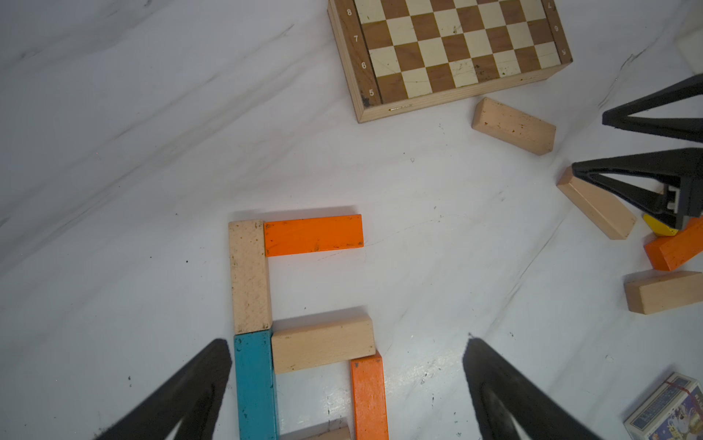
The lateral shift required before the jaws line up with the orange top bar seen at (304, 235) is 0.040m left.
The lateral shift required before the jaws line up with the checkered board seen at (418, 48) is 0.069m right.
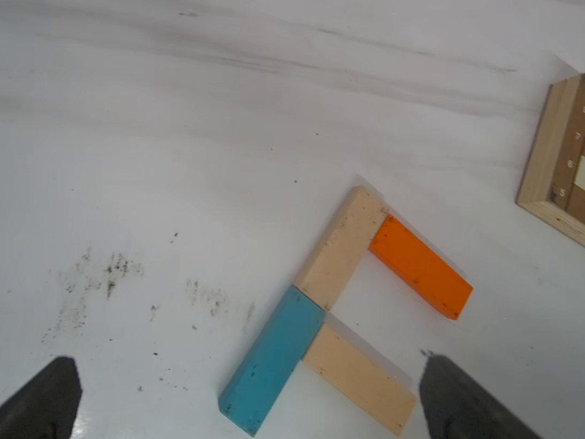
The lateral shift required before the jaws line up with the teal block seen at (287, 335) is 0.024m right.
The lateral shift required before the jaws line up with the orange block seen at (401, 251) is 0.114m right.
